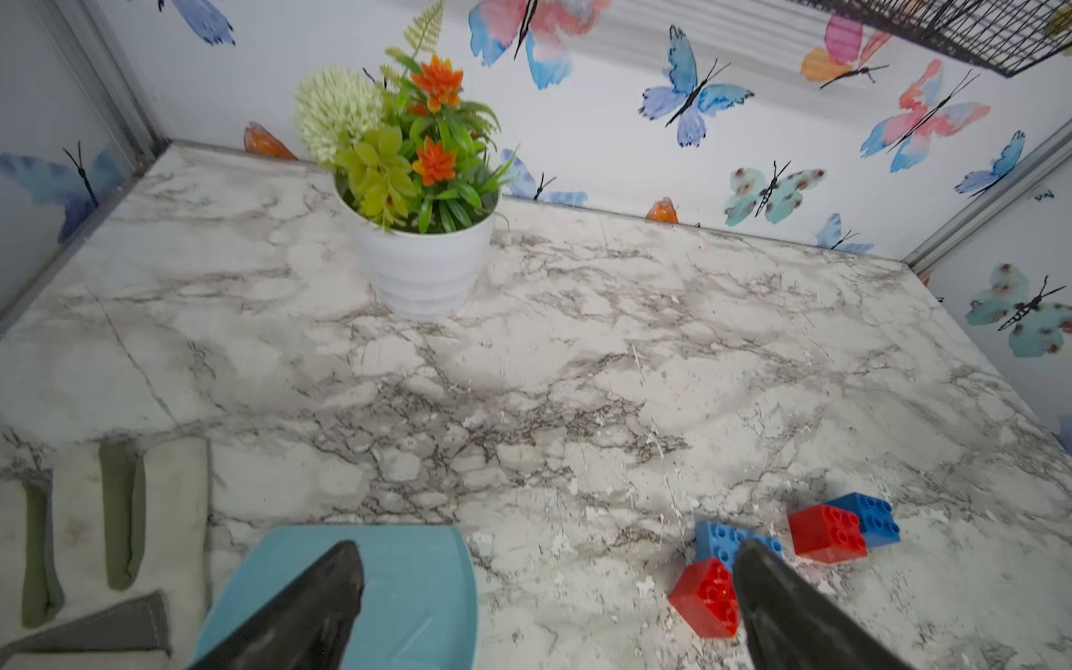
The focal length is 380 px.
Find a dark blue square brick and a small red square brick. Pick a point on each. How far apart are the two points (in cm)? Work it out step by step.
Dark blue square brick: at (880, 531), depth ~ 31.4 cm
Small red square brick: at (828, 540), depth ~ 30.0 cm
Offset across the image ~ 5.5 cm
Depth offset = 31.4 - 30.0 = 1.4 cm
Distance = sqrt(offset across the image**2 + depth offset**2) = sqrt(5.5**2 + 1.4**2) = 5.7 cm
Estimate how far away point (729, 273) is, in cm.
53.4
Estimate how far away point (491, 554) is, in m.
0.27
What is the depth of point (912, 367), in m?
0.51
